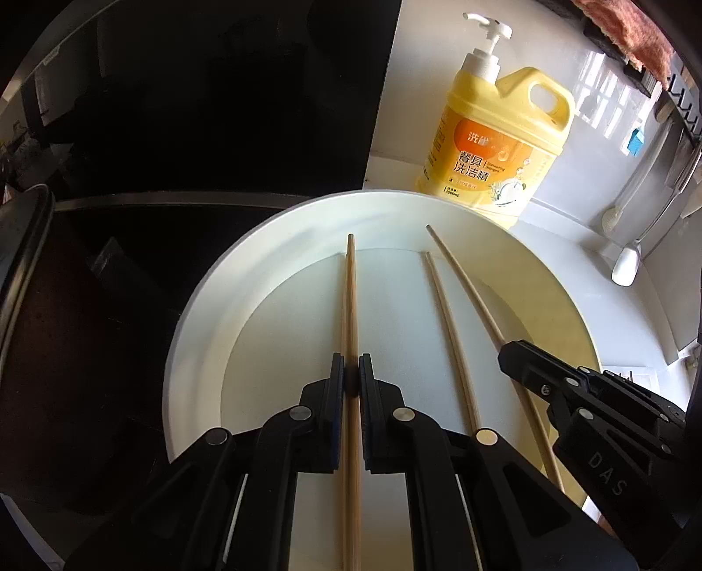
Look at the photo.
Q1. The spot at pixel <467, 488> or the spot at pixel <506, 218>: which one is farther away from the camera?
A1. Farther: the spot at pixel <506, 218>

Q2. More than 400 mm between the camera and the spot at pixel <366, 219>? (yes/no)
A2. No.

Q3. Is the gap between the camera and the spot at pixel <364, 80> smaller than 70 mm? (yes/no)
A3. No.

